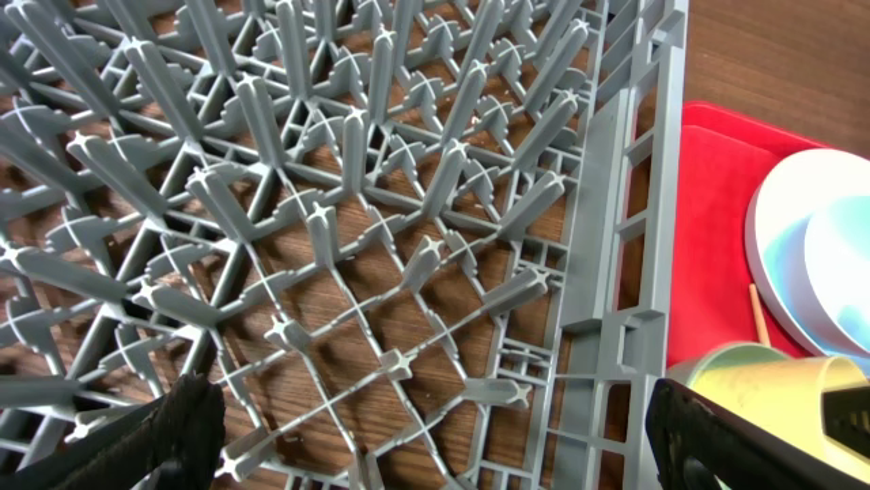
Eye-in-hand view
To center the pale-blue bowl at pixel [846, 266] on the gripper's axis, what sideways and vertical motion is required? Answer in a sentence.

To line the gripper up with the pale-blue bowl at pixel [846, 266] in its own frame, it should move 32.7 cm to the right and 9.5 cm down.

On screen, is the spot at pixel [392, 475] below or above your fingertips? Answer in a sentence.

In the image, the spot at pixel [392, 475] is below the fingertips.

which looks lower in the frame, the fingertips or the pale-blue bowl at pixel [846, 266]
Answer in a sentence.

In the frame, the fingertips appear lower than the pale-blue bowl at pixel [846, 266].

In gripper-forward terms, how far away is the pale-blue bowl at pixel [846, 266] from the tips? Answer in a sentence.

The axial distance from the jaws to the pale-blue bowl at pixel [846, 266] is 23.6 cm.

